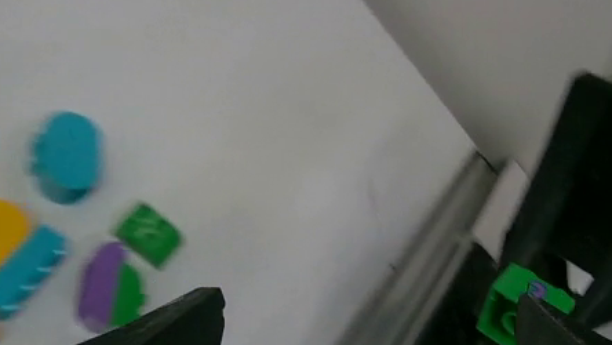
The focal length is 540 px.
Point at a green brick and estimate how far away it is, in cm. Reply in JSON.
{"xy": [149, 235], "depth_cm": 42.6}
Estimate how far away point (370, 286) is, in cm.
58.1
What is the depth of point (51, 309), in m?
0.38
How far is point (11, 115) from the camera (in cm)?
40.8
